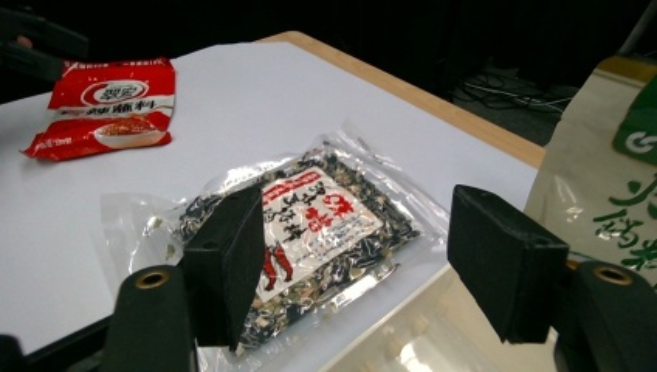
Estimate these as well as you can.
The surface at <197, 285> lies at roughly 3 in from the camera.
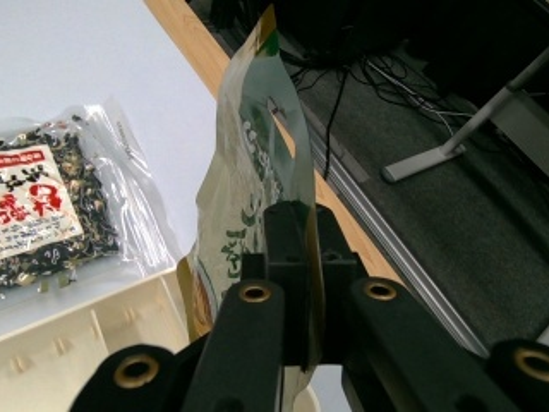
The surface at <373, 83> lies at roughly 72 in from the camera.
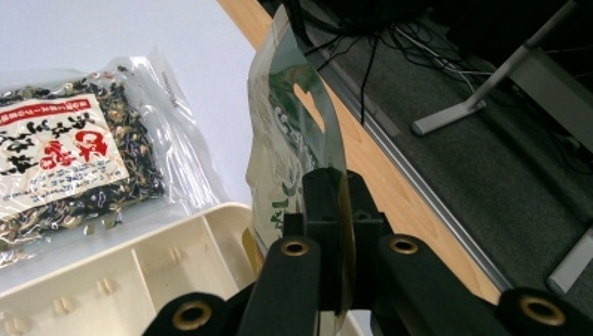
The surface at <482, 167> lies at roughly 56 in from the camera.
